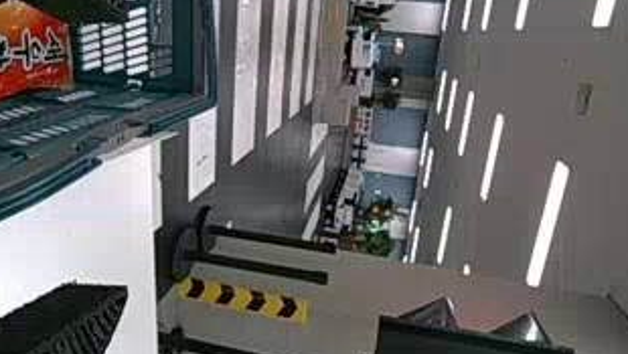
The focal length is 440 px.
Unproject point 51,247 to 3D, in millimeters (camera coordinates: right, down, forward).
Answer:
(-283, 77, 463)

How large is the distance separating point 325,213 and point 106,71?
32.960ft

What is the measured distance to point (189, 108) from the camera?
371 mm

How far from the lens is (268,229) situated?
492.6 cm

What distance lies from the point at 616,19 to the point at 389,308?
2793 mm

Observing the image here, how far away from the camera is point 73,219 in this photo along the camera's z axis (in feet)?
1.611

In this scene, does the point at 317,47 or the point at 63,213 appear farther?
the point at 317,47

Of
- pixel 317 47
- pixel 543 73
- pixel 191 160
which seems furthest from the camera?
pixel 317 47

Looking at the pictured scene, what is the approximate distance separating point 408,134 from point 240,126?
9.216 meters

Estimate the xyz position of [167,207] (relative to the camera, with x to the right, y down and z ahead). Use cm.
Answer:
(-79.8, 16.4, 236.2)

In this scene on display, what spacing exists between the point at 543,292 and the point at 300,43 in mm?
3576

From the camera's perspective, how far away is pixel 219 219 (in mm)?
3270

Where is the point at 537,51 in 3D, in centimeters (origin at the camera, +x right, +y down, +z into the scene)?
(253.3, -143.0, 500.2)

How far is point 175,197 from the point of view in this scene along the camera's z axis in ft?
8.058

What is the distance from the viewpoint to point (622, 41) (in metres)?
3.230

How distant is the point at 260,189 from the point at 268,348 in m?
1.893

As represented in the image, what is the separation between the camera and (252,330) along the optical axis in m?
2.656

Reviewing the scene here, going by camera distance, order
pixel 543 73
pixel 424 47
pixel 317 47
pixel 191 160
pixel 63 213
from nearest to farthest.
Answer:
pixel 63 213 → pixel 191 160 → pixel 543 73 → pixel 317 47 → pixel 424 47

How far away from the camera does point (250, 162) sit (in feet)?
12.463

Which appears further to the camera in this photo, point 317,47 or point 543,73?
point 317,47

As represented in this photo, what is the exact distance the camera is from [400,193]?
1232.9 centimetres

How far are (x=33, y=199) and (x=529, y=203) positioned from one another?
5.054 m
